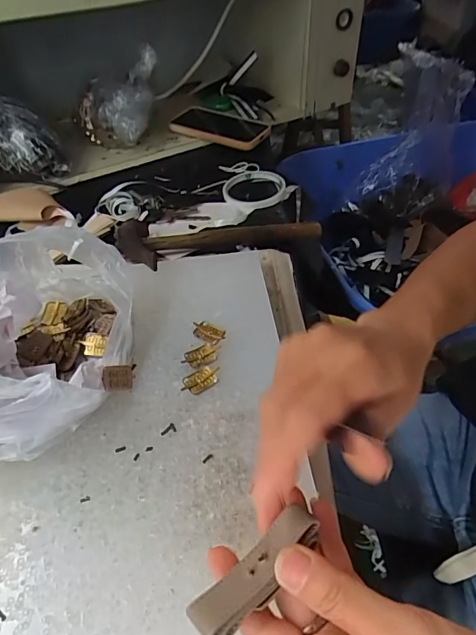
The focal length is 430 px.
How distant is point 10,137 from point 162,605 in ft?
2.00

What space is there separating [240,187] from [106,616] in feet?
1.70

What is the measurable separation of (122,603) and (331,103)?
82.0cm

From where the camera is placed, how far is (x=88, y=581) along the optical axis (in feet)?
0.80

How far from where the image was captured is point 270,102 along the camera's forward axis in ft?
2.46

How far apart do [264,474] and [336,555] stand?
70mm

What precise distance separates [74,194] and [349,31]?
511 mm

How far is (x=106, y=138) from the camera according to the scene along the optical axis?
2.211ft

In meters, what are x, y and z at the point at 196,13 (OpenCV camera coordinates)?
(-0.060, -0.435, 0.622)

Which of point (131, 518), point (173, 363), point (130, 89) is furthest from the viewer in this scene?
point (130, 89)

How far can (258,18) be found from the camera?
81.5 cm

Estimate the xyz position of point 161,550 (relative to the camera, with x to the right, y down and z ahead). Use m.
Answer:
(-0.045, 0.136, 0.254)

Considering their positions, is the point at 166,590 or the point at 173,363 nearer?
the point at 166,590

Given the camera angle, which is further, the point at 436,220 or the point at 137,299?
the point at 436,220

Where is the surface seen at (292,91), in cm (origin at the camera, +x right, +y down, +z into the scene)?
(10.0, -41.0, 78.9)

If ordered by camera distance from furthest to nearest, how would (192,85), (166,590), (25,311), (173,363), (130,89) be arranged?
1. (192,85)
2. (130,89)
3. (173,363)
4. (25,311)
5. (166,590)

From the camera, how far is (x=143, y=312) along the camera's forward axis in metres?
0.39

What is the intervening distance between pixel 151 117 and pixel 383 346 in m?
0.62

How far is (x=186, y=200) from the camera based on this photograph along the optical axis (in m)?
0.60

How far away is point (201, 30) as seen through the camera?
0.67 m

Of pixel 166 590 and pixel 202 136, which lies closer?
pixel 166 590

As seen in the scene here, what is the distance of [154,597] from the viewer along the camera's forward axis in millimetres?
237

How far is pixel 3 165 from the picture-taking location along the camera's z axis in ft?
2.04
